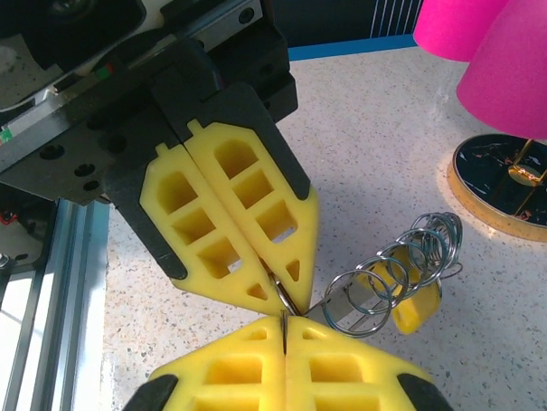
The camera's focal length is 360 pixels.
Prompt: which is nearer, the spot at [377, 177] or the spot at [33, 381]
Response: The spot at [33, 381].

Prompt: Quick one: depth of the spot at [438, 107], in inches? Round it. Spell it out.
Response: Twenty inches.

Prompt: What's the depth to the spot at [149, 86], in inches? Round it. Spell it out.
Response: Four inches.

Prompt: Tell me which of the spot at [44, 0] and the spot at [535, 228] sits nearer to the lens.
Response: The spot at [44, 0].

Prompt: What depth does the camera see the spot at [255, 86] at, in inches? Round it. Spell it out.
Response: Six inches.

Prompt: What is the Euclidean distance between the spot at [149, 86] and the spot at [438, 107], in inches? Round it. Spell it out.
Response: Twenty inches.

